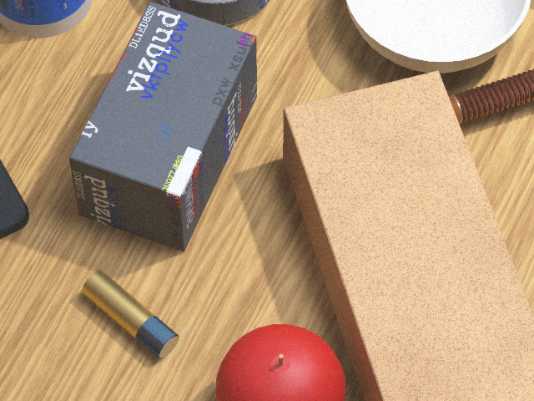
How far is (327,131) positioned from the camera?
1211mm

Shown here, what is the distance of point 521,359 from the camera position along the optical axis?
3.728 ft

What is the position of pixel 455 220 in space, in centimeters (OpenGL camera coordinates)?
(11.1, -1.2, -118.0)

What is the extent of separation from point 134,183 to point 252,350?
0.128 meters

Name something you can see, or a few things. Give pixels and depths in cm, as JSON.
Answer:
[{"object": "battery", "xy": [130, 314], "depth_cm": 119.8}]

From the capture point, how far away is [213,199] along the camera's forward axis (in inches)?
49.48

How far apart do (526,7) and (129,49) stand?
0.255m

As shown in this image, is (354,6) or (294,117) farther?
(354,6)

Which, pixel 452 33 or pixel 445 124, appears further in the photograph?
pixel 452 33

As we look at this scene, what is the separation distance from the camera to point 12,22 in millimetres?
1308

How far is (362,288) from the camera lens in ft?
3.801

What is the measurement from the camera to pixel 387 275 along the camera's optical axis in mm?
1163

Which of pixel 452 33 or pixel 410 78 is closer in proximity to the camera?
pixel 410 78

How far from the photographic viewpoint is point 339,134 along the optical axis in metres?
1.209

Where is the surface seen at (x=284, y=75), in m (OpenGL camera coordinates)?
(0.012, 0.081, -1.302)

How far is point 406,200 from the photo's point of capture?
118.7 cm

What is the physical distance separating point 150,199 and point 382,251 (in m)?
0.142

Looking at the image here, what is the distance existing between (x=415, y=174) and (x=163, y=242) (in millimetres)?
164
